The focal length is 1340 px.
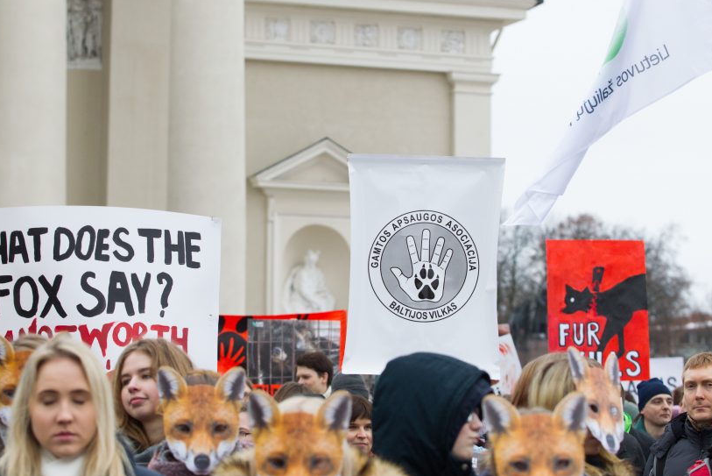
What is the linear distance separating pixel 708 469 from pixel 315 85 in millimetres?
19375

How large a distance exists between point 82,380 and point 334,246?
796 inches

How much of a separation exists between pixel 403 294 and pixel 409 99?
1811cm

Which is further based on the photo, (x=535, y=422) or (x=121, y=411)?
(x=121, y=411)

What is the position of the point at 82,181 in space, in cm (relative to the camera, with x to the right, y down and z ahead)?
(-451, -94, 2213)

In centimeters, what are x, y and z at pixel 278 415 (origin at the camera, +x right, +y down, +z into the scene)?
(-26, 58, 439)

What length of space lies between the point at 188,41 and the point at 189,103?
807mm

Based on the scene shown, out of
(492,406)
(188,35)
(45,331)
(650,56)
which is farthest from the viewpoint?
(188,35)

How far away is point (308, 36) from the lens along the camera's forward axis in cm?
2506

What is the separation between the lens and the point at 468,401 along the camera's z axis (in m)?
4.45

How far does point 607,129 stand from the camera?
9.48m

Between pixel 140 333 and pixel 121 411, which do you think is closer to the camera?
pixel 121 411

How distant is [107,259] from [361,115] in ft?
58.5

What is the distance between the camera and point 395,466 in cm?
441

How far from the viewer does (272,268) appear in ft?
78.3

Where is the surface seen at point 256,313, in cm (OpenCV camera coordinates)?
(-178, 135, 2397)

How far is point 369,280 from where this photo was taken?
765cm

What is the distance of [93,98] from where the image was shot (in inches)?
871

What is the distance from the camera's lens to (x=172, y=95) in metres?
17.3

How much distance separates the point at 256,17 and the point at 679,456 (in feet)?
60.9

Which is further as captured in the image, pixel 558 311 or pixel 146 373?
pixel 558 311

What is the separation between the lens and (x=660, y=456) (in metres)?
7.44

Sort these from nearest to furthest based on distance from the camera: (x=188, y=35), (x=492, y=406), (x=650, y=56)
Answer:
(x=492, y=406) → (x=650, y=56) → (x=188, y=35)
